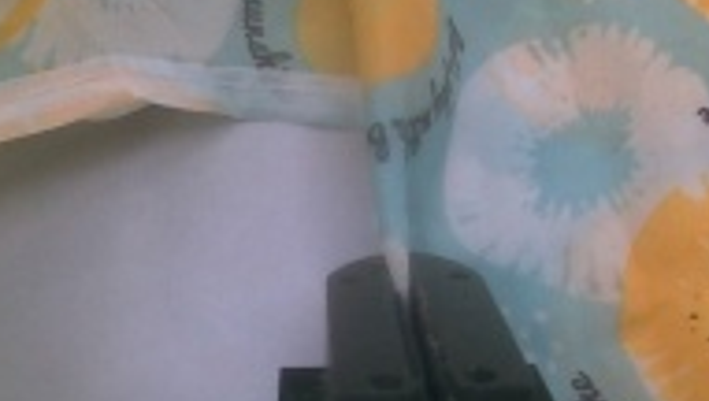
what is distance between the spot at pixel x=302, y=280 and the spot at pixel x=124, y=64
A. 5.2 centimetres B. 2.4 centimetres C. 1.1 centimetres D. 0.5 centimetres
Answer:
A.
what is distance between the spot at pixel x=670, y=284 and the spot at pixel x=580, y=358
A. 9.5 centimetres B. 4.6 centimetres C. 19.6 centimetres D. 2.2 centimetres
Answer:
D.
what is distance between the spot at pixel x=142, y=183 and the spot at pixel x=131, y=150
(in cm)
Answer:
0.8 centimetres
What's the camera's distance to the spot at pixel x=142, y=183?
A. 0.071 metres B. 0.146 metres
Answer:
B.
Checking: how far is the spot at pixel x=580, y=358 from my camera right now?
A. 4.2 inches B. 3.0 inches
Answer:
A.
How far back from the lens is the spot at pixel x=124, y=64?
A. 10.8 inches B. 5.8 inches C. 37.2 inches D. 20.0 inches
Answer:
B.
